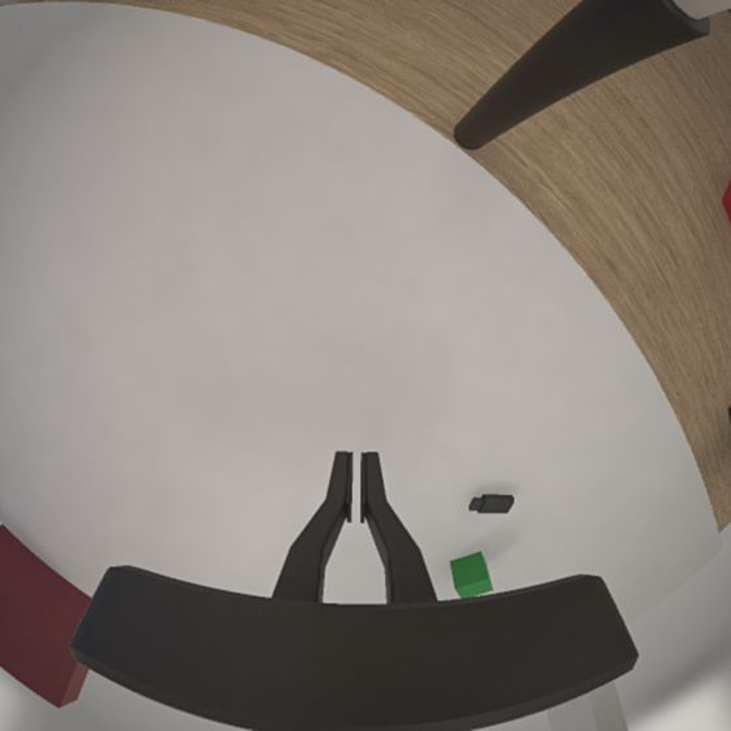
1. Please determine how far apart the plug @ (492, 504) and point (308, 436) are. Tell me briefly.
Straight-line distance, the plug @ (492, 504) to point (308, 436): 160 millimetres.
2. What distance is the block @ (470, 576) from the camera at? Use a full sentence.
From the viewpoint of this photo, the block @ (470, 576) is 265 millimetres away.
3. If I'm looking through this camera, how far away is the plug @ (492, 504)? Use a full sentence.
The distance from the camera to the plug @ (492, 504) is 240 millimetres.
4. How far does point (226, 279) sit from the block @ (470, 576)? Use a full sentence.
As the crow flies, the block @ (470, 576) to point (226, 279) is 331 millimetres.
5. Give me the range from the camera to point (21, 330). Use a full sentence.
The camera's distance to point (21, 330) comes out to 193 millimetres.
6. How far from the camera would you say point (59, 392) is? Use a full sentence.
The picture puts point (59, 392) at a depth of 219 millimetres.
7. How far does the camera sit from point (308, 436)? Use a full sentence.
Looking through the camera, point (308, 436) is about 225 millimetres away.
